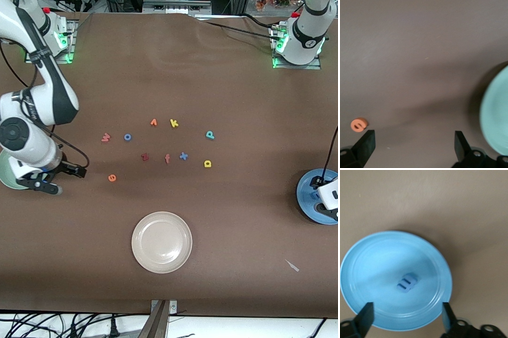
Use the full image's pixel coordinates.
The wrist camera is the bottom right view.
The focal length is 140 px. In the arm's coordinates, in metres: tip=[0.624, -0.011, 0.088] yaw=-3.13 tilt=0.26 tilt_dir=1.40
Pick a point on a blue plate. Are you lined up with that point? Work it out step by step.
Blue plate: at (366, 264)
Going straight down, the gripper lands at: (413, 273)
Gap right in the picture ≈ -0.084 m
Gap up in the picture ≈ 0.017 m
Picture right, in the arm's axes = (cos(yaw), sin(yaw)) = (cos(-3.13), sin(-3.13)) = (-1.000, -0.012)
Picture up, in the arm's axes = (-sin(yaw), cos(yaw)) = (0.012, -1.000)
Move = gap right · picture right + gap up · picture up = -0.084 · (-1.000, -0.012) + 0.017 · (0.012, -1.000) = (0.084, -0.016) m
New position = tip + move = (0.624, -0.011) + (0.084, -0.016) = (0.708, -0.027) m
Distance to move = √(0.084² + (-0.016)²) = 0.086 m
Lined up (within 0.02 m)? 0.086 ≥ 0.02, so no
